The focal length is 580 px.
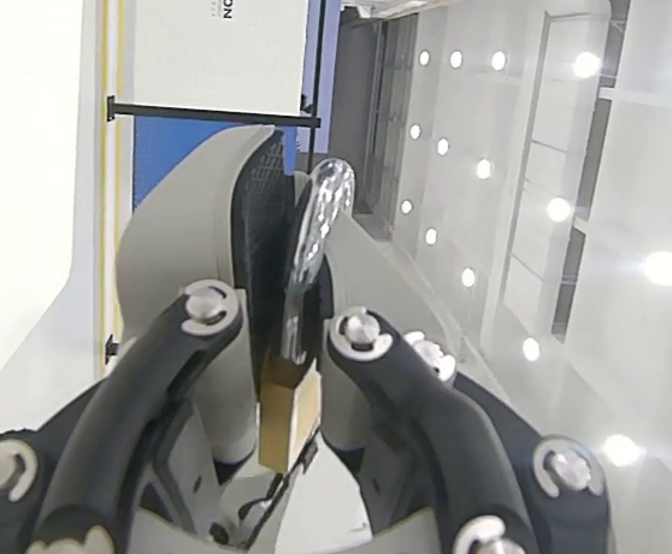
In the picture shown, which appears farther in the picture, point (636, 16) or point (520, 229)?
point (520, 229)

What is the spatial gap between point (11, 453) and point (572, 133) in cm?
618.8

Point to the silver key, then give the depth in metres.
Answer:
(318, 207), 0.117 metres

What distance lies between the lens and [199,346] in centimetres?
9.0

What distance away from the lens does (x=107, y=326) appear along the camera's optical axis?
356.3 centimetres

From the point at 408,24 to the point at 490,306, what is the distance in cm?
405.8

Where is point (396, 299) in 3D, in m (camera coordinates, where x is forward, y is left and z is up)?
(0.108, -0.011, -0.004)

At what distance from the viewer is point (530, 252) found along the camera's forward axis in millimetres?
6309

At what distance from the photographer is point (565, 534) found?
77 millimetres

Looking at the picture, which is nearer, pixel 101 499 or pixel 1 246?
pixel 101 499

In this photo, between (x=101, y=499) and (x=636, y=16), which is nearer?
(x=101, y=499)

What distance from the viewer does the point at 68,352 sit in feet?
9.718

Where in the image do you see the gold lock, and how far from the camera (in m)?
(290,423), 0.125 m

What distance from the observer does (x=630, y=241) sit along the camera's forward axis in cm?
508.2

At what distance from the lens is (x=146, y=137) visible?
3143 mm

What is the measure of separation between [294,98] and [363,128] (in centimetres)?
500.5

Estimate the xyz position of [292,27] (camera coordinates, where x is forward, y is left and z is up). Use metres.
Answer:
(2.915, 0.230, 1.329)

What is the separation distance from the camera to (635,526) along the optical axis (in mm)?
5240

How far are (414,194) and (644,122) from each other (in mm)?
3573
